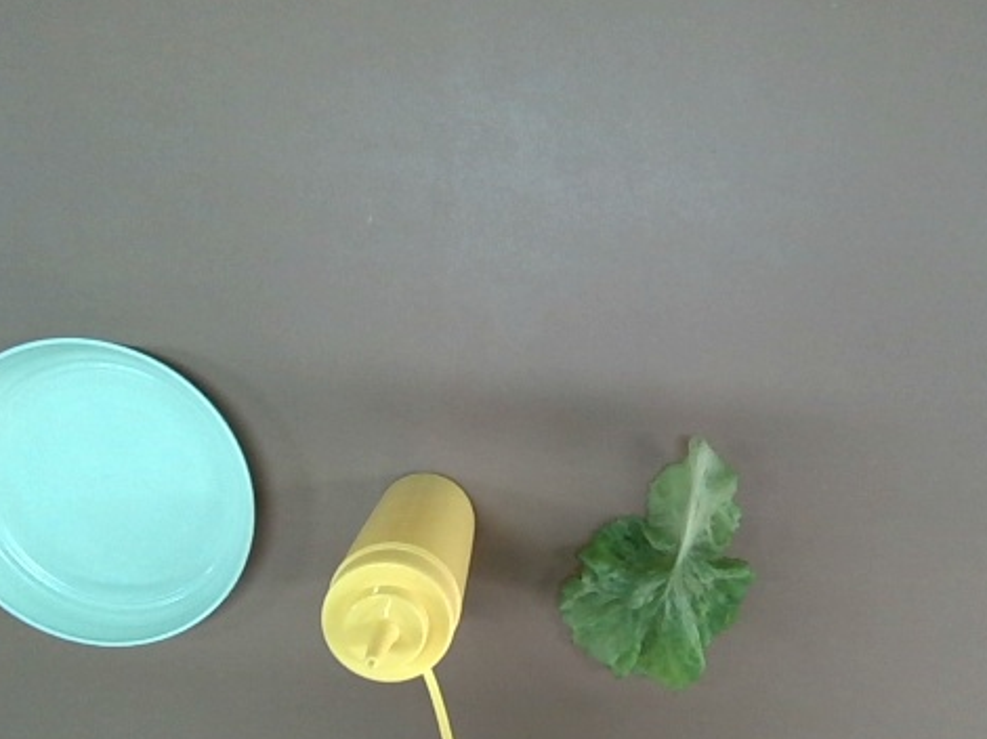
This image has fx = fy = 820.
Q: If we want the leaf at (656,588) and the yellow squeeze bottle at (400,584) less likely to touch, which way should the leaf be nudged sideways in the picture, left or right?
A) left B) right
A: B
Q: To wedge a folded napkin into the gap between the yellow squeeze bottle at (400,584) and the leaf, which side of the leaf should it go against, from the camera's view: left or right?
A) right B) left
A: B
